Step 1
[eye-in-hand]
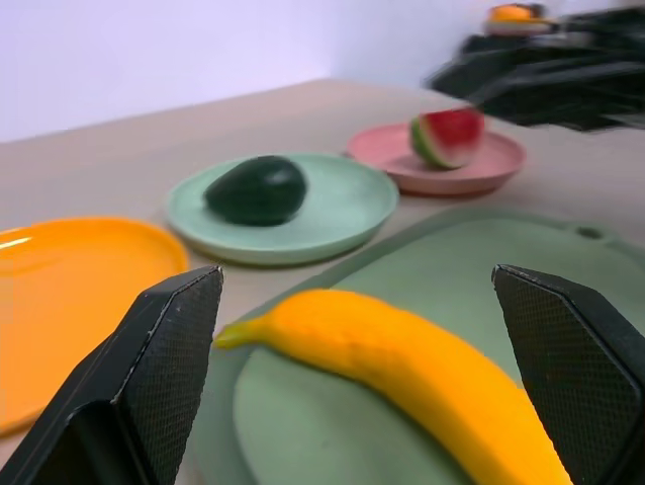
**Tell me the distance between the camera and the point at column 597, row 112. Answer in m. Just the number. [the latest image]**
0.19

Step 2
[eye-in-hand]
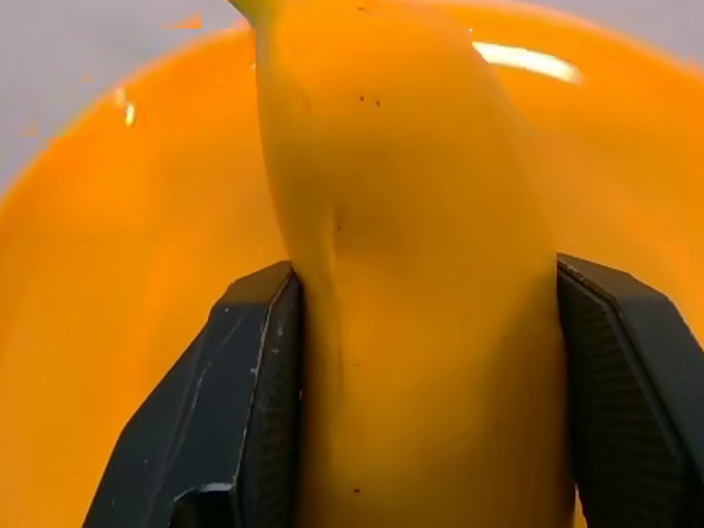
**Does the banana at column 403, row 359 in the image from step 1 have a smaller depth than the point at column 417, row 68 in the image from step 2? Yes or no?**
no

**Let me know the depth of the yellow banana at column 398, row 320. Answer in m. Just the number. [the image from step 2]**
0.08

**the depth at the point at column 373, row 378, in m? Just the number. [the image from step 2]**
0.08

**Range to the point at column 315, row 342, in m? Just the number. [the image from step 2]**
0.09

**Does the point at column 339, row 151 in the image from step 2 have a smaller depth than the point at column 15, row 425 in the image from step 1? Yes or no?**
yes

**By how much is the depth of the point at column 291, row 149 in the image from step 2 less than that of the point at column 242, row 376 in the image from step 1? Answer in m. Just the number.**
0.11

